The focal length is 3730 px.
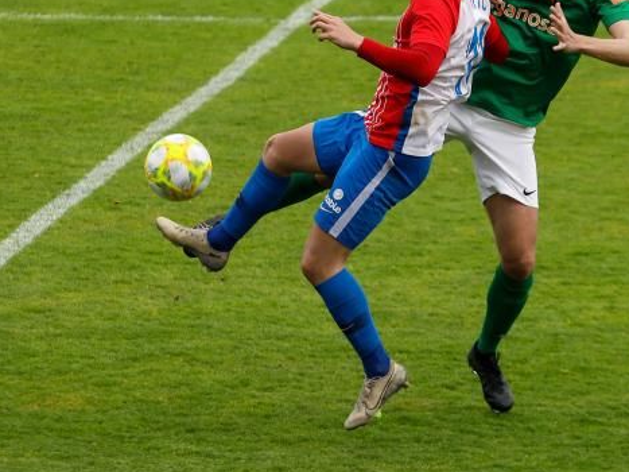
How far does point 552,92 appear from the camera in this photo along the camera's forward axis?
15433mm

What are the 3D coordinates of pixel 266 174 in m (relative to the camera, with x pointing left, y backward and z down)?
(0.20, -15.25, -0.25)

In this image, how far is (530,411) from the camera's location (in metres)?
15.3

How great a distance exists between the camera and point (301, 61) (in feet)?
83.7

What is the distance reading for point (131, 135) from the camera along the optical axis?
22.2 metres

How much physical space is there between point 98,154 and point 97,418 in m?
7.01

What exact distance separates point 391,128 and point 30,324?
9.63 feet

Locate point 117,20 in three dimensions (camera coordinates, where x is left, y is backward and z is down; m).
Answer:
(1.43, -27.08, -1.56)

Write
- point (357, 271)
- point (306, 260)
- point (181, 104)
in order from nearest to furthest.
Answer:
point (306, 260), point (357, 271), point (181, 104)

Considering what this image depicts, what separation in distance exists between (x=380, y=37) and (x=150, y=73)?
2456 millimetres

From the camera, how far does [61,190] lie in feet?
67.0

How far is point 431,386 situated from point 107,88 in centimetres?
855

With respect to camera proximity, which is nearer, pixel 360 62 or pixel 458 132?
pixel 458 132

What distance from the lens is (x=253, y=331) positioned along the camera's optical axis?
55.2 ft

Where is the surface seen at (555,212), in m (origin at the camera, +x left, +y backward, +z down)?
(-1.31, -20.22, -0.13)

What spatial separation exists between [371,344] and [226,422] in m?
0.73

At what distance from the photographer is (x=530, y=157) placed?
1518 cm

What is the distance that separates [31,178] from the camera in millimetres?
20822

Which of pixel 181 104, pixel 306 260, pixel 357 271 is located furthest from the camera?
pixel 181 104

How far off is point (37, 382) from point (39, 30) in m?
11.5

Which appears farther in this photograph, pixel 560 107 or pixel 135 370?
pixel 560 107

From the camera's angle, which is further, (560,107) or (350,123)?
(560,107)

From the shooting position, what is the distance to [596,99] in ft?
80.4
